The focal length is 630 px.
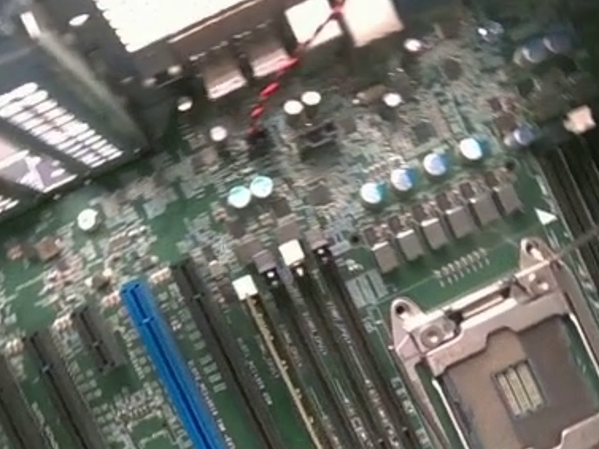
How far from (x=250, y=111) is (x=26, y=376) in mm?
132

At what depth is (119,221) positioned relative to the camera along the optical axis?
24.1 cm

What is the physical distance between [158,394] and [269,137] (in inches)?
4.22

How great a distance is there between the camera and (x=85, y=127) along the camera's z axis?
0.190m

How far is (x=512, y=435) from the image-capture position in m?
0.232

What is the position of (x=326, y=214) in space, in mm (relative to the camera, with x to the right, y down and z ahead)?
(10, -3, 241)

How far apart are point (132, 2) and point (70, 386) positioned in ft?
0.446

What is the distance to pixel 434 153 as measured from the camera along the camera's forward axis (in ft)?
0.773

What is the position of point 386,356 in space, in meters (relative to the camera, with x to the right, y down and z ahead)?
(0.034, 0.051, 0.237)

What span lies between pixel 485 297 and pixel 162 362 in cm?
12.3

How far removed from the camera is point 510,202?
0.236 meters

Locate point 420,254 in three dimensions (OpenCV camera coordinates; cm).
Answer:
(4.6, 1.2, 23.8)

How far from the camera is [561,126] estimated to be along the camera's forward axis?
0.227 meters

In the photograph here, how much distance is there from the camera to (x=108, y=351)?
227mm

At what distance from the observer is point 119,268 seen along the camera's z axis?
0.239 meters

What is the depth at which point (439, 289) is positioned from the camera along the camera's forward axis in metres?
0.239

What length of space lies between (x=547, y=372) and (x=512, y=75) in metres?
0.116

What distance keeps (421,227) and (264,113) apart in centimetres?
7.4
